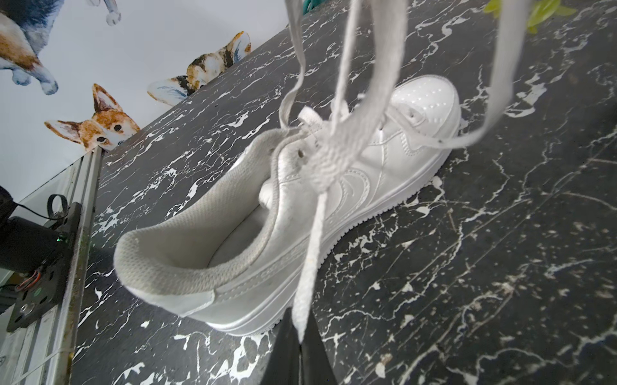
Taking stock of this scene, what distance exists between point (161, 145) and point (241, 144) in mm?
208

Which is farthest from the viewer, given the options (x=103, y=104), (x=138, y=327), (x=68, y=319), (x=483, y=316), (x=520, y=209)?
(x=103, y=104)

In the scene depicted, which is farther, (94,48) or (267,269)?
(94,48)

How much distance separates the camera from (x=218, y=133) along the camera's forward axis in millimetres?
378

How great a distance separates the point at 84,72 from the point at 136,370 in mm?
580

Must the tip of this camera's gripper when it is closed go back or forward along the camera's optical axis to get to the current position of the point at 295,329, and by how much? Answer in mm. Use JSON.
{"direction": "back", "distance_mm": 17}

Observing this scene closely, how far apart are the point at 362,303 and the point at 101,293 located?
1.022 ft

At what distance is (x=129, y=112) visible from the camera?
0.548 metres

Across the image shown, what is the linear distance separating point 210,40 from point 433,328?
2.265ft

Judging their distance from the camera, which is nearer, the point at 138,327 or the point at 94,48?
the point at 138,327

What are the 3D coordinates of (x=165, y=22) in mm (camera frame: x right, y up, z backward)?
(-308, 369, -494)

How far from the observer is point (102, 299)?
259 mm

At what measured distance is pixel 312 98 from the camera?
13.32 inches

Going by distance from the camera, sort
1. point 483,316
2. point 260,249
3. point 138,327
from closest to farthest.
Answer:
point 260,249 → point 483,316 → point 138,327

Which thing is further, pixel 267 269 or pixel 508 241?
pixel 508 241

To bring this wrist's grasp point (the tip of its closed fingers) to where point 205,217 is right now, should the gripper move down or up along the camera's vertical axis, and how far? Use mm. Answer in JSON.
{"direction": "up", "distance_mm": 36}

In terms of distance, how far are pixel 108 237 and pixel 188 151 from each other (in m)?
0.169

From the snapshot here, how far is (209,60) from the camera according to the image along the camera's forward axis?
57.5cm

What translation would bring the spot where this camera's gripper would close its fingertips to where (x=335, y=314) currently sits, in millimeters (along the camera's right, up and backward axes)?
(27, -35, -71)

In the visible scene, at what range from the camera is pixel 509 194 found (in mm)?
171

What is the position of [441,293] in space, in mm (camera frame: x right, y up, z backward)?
(100, -64, -151)

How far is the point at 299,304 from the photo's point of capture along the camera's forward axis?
8.9cm

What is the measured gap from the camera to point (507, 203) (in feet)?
0.551

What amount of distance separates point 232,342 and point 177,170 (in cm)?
27.6

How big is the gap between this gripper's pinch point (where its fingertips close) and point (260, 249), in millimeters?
39

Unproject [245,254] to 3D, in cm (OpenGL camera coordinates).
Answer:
(-3.0, -3.1, -11.9)

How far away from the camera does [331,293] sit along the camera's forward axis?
17.6cm
